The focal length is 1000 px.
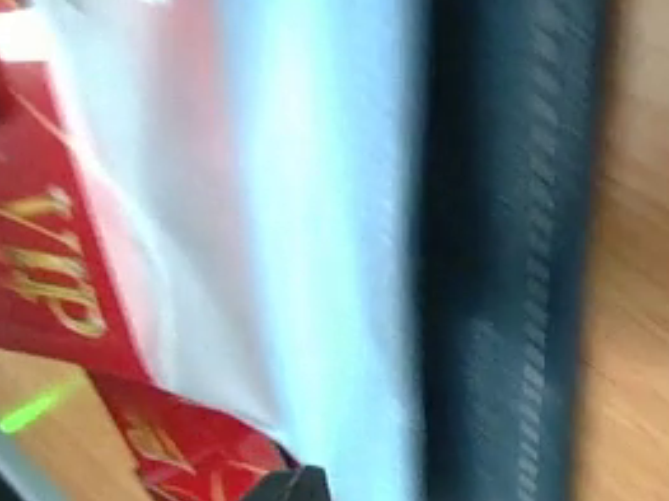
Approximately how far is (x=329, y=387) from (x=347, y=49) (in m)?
0.050

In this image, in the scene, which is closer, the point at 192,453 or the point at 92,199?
the point at 92,199

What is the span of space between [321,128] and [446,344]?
0.101 feet

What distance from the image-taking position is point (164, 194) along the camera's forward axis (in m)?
0.130

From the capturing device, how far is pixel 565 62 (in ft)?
0.261

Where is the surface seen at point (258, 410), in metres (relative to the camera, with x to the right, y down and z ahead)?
(-0.010, 0.023, 0.149)

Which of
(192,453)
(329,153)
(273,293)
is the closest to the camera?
(329,153)

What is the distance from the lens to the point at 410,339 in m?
0.120

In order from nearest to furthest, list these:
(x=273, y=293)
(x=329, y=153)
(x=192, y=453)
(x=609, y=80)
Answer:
1. (x=609, y=80)
2. (x=329, y=153)
3. (x=273, y=293)
4. (x=192, y=453)

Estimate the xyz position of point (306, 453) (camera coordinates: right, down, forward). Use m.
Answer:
(-0.003, 0.028, 0.142)

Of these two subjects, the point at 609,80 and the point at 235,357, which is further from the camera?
the point at 235,357

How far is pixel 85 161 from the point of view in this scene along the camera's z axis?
0.434ft

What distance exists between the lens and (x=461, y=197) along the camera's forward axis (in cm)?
9.9

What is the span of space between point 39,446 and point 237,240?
0.757 ft

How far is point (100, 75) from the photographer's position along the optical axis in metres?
0.122

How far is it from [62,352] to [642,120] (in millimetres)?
111

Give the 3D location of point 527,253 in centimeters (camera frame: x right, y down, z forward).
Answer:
(1.9, 0.0, 9.6)

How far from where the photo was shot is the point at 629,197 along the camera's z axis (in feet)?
0.273

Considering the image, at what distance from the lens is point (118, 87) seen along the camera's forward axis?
0.399 feet

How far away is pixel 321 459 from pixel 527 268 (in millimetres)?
52

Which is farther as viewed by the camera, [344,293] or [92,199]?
[92,199]

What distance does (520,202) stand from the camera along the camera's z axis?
0.093 m
